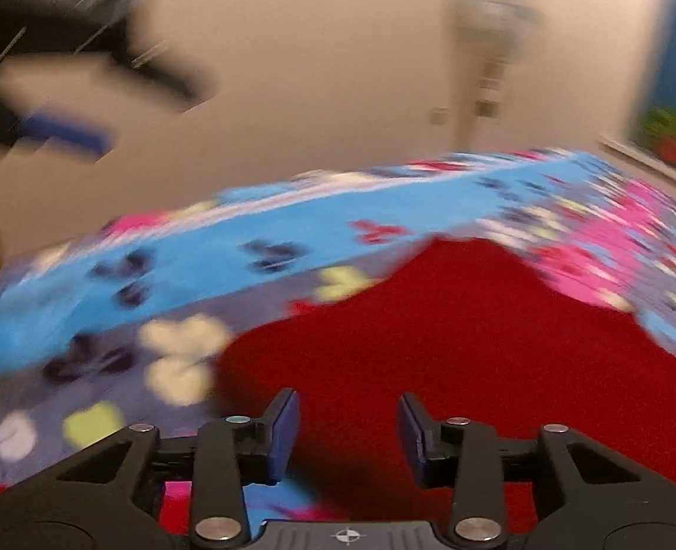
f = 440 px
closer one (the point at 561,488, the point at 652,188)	point at 561,488
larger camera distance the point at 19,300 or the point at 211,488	point at 19,300
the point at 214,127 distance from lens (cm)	128.2
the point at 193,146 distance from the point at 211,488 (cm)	133.8
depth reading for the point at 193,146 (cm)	126.1
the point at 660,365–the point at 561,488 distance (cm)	37.5
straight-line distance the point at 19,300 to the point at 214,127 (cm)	111.7
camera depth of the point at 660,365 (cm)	32.6
